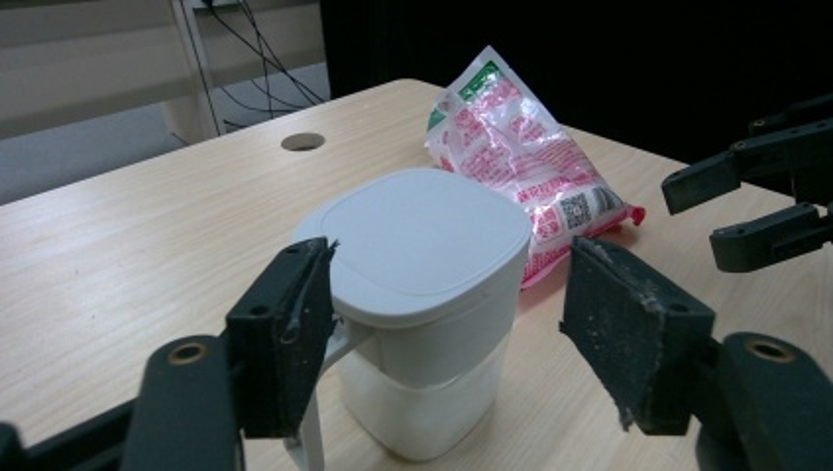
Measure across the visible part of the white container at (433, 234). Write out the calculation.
Real size ≈ 12.7 cm
Opposite edges: (394, 173), (473, 426)
Apparent size = √((473 - 394)² + (426 - 173)²) = 265 px
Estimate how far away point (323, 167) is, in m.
0.437
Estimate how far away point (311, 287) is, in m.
0.086
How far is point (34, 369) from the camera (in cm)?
24.1
